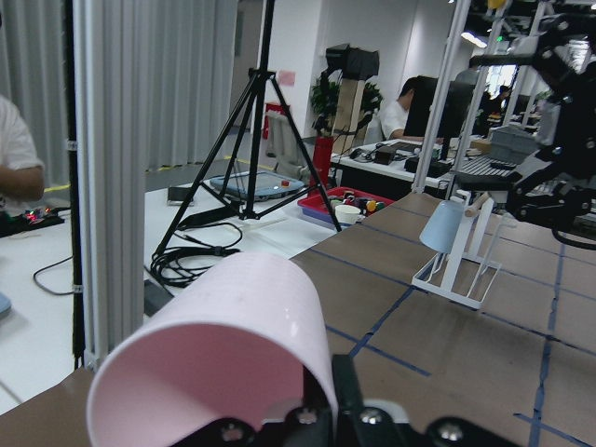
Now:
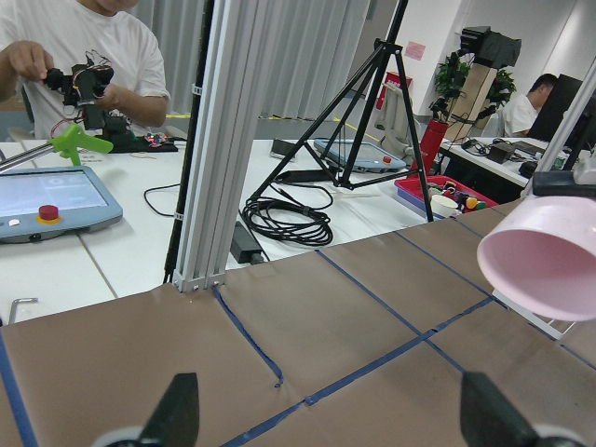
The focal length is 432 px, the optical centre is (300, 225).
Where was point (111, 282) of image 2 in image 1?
[11, 388]
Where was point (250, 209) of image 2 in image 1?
[158, 263]
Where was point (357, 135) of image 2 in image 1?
[251, 166]
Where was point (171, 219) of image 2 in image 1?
[71, 296]
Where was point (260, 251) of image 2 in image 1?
hidden
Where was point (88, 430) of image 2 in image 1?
out of view
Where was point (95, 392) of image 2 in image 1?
out of view
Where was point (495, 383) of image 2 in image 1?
[437, 366]
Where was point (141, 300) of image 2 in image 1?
[51, 394]
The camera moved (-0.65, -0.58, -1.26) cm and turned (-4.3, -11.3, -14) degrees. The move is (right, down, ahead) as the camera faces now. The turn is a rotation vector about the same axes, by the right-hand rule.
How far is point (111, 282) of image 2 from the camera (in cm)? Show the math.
Match in image 1: (11, 388)
Lens distortion: small
Without the rotation = (11, 388) rotated by (4.3, 11.3, 14) degrees = (102, 282)
Disparity in x = 102 - 111 = -9 px, too small to triangulate
Depth ≈ 67.3 cm
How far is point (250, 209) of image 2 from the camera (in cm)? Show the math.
Match in image 1: (158, 263)
Lens distortion: small
Without the rotation = (158, 263) rotated by (4.3, 11.3, 14) degrees = (246, 206)
Disparity in x = 246 - 250 = -4 px, too small to triangulate
Depth ≈ 97.6 cm
